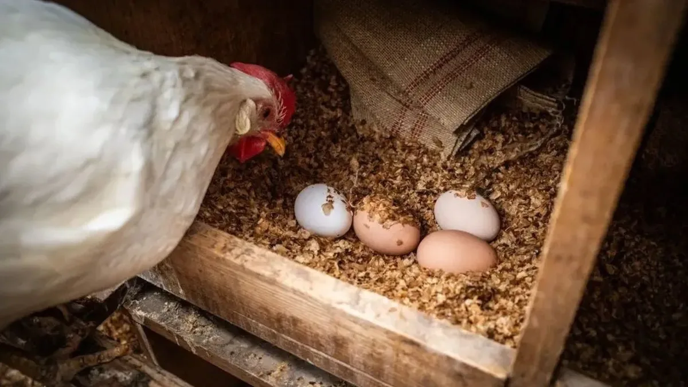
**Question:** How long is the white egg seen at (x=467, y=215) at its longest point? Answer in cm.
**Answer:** 5.1 cm end to end.

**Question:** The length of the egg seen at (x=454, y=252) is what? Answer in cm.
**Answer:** Approximately 5.7 cm.

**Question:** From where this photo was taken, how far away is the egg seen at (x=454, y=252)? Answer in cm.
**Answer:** Around 65.0 cm.

